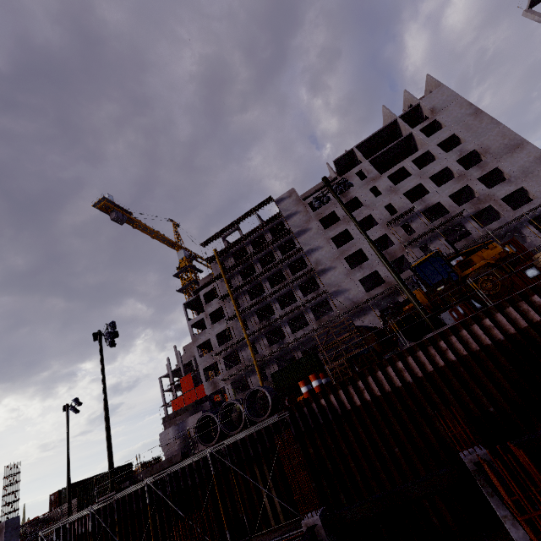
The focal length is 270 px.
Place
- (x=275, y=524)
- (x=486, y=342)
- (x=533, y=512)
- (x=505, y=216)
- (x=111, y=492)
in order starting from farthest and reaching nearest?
(x=505, y=216)
(x=111, y=492)
(x=275, y=524)
(x=486, y=342)
(x=533, y=512)

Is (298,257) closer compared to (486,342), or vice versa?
(486,342)

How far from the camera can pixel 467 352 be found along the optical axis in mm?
11383

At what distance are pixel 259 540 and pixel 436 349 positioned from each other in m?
11.1

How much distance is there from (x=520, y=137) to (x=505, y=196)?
8761 mm

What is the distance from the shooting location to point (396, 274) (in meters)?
14.2

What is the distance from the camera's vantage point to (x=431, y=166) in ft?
128

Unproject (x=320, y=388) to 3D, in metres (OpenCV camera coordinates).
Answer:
(2.58, 6.06, 13.89)

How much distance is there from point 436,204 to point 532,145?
492 inches

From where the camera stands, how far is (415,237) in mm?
35312

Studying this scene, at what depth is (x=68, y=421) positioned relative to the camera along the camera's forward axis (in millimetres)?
31391

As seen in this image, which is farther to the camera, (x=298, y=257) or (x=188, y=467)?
(x=298, y=257)

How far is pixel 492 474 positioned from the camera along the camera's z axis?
11.1 ft

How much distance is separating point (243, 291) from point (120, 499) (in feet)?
102

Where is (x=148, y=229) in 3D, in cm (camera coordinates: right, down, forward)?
(-2795, -938, 6191)

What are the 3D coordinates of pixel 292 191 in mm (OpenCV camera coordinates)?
(3962, -13979, 47844)

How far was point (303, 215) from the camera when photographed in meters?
45.3

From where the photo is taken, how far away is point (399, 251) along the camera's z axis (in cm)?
3709

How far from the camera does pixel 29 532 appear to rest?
39.6 m

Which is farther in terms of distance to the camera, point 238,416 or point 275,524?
point 238,416

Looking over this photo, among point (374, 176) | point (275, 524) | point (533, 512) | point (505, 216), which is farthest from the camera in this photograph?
point (374, 176)

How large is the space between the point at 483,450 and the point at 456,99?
167ft

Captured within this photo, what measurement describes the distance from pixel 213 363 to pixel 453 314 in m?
33.7
